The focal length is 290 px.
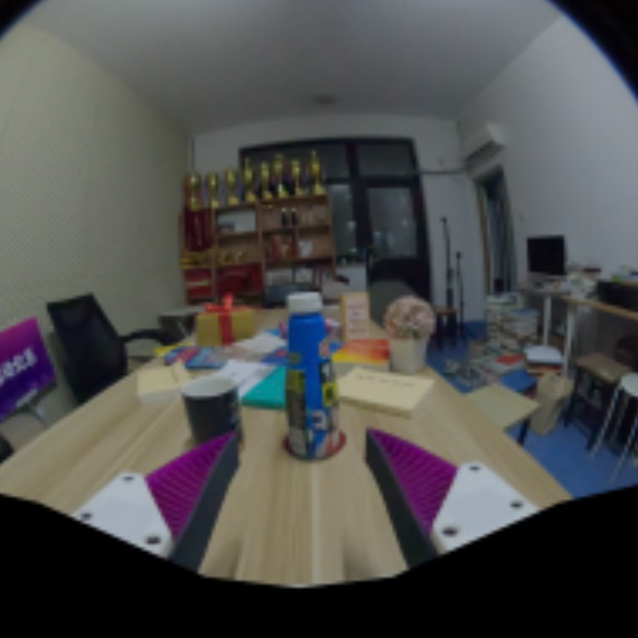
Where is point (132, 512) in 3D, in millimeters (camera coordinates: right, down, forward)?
(-58, 62, 63)

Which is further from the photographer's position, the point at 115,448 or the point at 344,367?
the point at 344,367

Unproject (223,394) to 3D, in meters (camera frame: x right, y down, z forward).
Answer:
(-0.122, 0.097, 0.355)

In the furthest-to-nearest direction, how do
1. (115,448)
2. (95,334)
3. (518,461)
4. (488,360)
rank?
(488,360) → (95,334) → (115,448) → (518,461)

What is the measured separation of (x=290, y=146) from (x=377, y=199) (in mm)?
1291

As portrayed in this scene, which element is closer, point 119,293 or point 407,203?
point 119,293

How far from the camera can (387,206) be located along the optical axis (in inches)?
135.04

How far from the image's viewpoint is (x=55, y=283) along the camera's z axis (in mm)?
1242

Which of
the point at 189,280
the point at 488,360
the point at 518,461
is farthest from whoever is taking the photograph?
the point at 189,280

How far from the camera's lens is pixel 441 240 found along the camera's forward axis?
346.9 cm

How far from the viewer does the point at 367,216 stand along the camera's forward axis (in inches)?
135.76

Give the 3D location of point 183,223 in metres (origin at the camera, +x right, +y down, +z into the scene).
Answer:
(-1.576, -1.130, 3.044)

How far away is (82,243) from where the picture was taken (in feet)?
4.87

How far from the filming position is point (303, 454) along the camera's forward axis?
35.1 centimetres

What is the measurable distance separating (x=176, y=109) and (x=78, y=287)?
7.398 ft

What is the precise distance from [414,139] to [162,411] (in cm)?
401.7

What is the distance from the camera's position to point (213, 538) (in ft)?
0.69

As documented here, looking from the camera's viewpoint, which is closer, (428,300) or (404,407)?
(404,407)

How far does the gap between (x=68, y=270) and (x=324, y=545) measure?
2.07 metres

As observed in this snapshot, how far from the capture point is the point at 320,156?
327.8 centimetres

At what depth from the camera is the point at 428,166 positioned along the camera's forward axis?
10.678 feet

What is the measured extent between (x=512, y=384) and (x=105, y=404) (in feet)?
6.23

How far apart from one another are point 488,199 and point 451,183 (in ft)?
1.82
